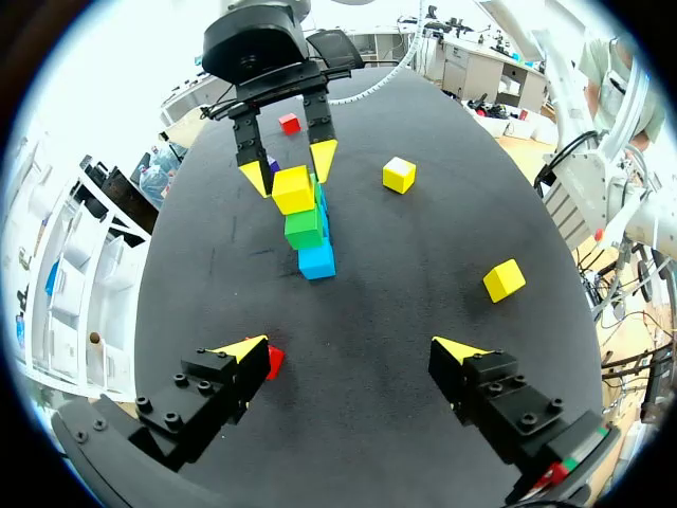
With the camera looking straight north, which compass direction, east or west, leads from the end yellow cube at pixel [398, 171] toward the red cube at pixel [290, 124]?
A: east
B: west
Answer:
B
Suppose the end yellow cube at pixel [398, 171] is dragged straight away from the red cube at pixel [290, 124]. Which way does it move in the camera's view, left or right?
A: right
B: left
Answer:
A
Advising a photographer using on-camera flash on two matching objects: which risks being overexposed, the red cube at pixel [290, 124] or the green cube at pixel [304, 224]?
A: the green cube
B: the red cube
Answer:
A
